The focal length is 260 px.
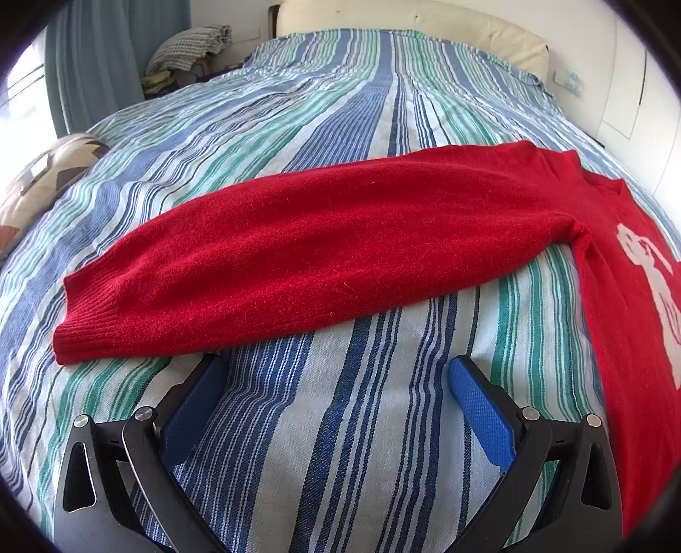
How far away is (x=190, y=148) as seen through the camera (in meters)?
0.209

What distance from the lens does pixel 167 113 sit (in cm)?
37.2

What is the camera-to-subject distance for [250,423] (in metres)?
0.079

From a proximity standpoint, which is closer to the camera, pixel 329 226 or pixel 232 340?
pixel 232 340

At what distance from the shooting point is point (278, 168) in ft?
0.545

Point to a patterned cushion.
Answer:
[47,170]

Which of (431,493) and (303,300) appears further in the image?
(303,300)

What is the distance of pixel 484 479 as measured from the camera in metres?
0.062

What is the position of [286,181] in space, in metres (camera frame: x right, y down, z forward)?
(-0.028, -0.057, 0.140)

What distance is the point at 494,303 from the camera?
4.23 inches

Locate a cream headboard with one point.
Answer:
[408,25]

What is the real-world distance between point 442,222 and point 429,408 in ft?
0.295

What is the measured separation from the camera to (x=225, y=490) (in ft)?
0.203

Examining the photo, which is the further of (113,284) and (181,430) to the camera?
(113,284)

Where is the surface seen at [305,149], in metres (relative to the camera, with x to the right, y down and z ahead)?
(-0.024, -0.104, 0.186)

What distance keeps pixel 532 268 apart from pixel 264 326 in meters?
0.140

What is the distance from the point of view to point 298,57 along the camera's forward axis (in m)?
0.966

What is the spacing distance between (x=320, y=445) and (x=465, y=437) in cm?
5.1

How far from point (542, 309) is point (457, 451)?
0.084m
